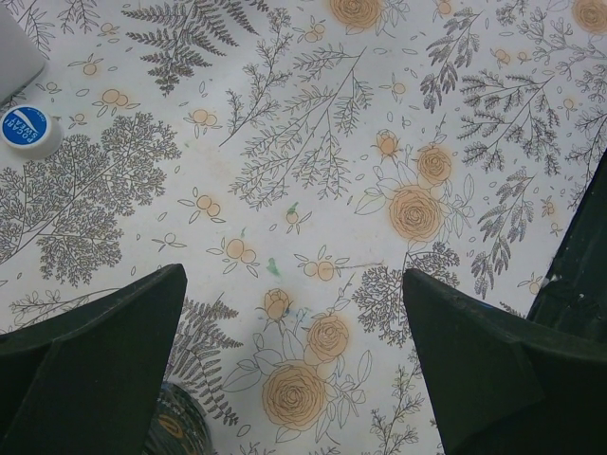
Which object has the greater depth, the spot at pixel x=63, y=368 or the spot at pixel x=274, y=347? The spot at pixel x=274, y=347 sits farther back.
The spot at pixel x=67, y=56 or the spot at pixel x=585, y=29, farther from camera? The more distant is the spot at pixel x=585, y=29.
The spot at pixel x=123, y=48: less than 14 centimeters from camera? No
the depth at the spot at pixel x=216, y=143? I need it in centimetres. Its depth is about 25.2 centimeters.
What distance is the spot at pixel x=173, y=27 from the camera at? I need it in centimetres. Approximately 26.3 centimeters.
Tell me the distance between the spot at pixel x=216, y=143 and the spot at pixel x=67, y=56. I need it in centimetres. Approximately 11.6 centimeters.
